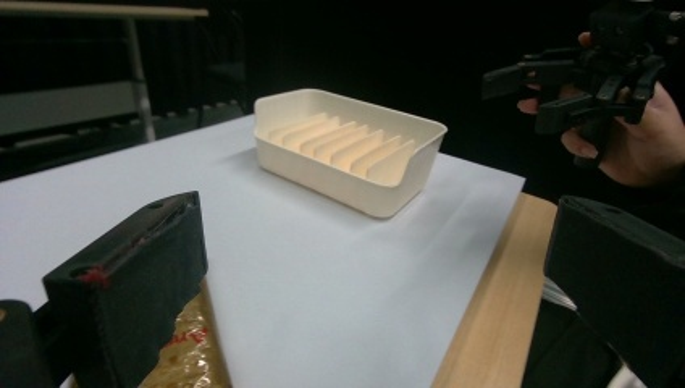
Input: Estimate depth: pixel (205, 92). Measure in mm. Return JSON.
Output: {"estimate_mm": 2537}
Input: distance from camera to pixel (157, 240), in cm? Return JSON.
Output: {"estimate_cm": 6.7}
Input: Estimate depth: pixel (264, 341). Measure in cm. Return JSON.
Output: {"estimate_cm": 26.0}
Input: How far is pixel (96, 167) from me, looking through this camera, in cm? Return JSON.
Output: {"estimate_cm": 45.9}
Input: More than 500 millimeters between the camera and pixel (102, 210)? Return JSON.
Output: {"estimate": false}
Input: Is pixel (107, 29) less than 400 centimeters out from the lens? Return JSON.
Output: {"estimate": true}
